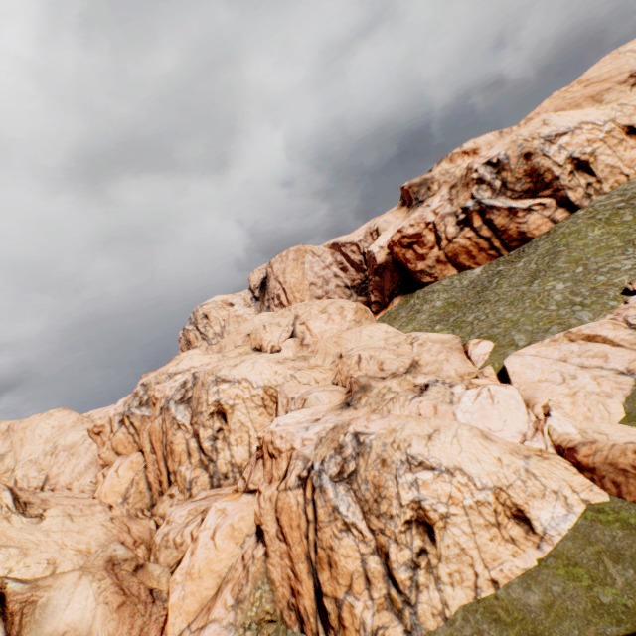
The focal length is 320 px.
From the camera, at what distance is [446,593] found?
544 inches

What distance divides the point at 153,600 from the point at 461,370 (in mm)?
27139

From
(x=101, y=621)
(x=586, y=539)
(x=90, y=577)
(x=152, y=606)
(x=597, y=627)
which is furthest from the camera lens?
(x=152, y=606)

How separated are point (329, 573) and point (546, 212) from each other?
4770 cm

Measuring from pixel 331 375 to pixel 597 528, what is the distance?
26.0 metres

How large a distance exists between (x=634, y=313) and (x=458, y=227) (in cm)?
2948

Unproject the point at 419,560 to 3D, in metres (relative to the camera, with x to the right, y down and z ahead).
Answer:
(4.56, 10.89, 14.25)

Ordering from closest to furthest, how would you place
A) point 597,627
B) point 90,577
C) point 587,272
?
point 597,627 < point 90,577 < point 587,272

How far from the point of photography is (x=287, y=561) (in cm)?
1806

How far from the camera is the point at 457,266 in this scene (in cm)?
4953

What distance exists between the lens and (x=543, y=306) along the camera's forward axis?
29.4 meters

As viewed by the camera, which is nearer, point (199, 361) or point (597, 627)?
point (597, 627)

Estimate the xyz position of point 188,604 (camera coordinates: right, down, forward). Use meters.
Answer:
(-8.17, 18.06, 20.03)

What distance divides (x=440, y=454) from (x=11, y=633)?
20.9 metres

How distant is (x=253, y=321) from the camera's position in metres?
63.4

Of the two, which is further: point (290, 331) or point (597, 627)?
point (290, 331)

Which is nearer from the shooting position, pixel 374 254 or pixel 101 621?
pixel 101 621

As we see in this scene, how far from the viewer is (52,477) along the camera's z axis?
4934 cm

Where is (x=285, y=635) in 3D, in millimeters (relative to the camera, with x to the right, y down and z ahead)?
(-1750, 17207, 17234)

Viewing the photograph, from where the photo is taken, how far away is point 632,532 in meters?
12.7

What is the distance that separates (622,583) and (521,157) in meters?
47.8

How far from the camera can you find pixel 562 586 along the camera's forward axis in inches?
485

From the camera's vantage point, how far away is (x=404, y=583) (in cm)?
1388
